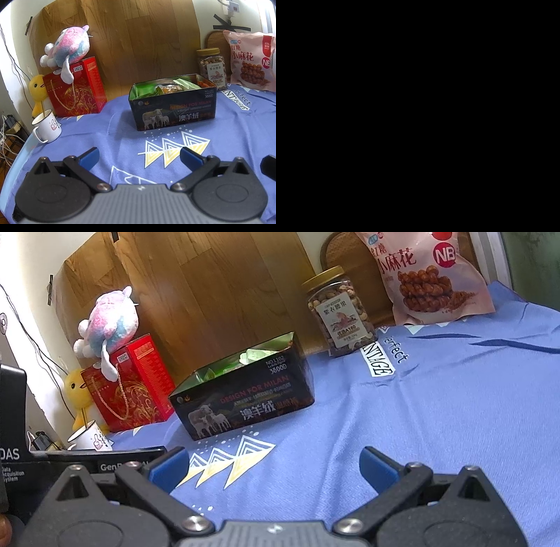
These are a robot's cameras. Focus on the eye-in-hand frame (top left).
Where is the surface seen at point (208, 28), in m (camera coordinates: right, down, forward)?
(0.261, -0.348, 0.351)

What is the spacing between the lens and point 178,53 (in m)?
0.42

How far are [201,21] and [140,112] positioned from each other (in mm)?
425

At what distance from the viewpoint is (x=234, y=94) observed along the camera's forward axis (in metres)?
0.33

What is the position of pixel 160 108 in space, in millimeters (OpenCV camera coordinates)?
(40, -20, 265)

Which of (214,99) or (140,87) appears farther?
(140,87)

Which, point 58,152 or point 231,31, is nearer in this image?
point 58,152

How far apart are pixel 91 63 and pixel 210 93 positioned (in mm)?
377

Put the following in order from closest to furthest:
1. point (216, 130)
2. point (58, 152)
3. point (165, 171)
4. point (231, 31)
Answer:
point (165, 171)
point (216, 130)
point (58, 152)
point (231, 31)

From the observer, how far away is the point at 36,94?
0.37 metres

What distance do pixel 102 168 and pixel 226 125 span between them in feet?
0.92

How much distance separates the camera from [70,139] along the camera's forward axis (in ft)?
1.06

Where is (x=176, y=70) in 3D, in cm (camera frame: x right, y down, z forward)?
(13.6, -18.6, 46.1)

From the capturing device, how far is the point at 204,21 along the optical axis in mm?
337

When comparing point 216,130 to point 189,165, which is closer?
point 189,165

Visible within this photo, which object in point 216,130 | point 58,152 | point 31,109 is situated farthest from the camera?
point 31,109

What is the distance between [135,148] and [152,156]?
4.0 cm

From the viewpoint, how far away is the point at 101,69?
46.3 centimetres

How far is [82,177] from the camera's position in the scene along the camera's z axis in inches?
2.49

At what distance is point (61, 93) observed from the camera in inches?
15.35

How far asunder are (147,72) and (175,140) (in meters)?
0.32

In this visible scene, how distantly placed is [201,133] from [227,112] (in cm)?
11.0

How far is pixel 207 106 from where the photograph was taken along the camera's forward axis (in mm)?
260
